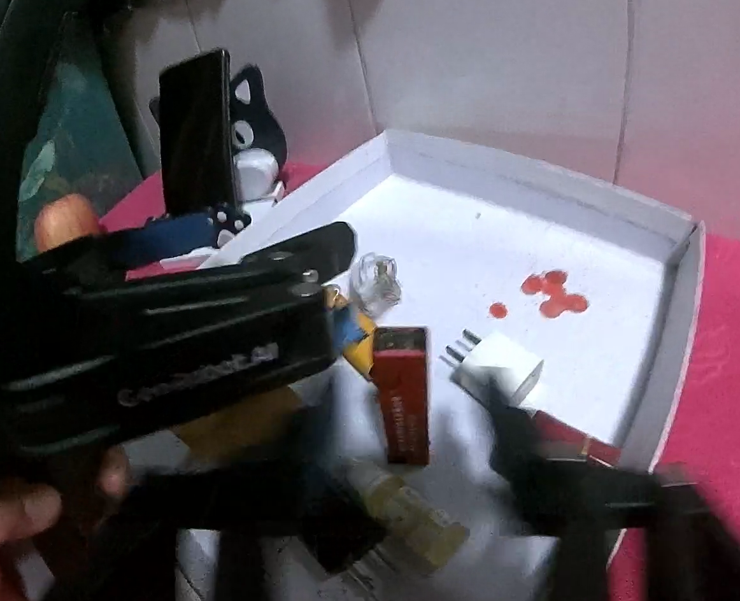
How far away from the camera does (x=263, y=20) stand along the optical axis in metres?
0.27

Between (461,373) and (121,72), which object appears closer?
(461,373)

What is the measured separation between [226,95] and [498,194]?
0.22 meters

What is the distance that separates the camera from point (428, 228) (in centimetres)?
26.8

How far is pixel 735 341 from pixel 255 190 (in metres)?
0.37

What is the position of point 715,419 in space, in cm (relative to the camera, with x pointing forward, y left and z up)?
(13.1, -16.8, -6.5)

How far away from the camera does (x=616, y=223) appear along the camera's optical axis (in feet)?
0.69

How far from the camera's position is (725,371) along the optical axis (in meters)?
0.14

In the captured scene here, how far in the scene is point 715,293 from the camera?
175 mm

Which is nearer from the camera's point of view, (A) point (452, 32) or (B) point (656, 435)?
(B) point (656, 435)

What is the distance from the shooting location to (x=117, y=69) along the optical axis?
39.7cm

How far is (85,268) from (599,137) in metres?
0.30

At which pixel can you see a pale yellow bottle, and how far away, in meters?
(408, 512), 0.136 meters

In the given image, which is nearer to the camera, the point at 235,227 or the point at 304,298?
the point at 304,298

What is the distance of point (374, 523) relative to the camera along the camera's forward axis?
13.8cm

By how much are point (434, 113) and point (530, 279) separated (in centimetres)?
14.6

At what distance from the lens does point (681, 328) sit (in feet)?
0.47

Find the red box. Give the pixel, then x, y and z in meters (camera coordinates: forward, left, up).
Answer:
(403, 395), at (0.124, -0.010, -0.031)

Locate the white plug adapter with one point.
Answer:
(497,367)

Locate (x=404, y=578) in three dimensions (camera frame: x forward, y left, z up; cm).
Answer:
(13.2, -1.1, -11.5)
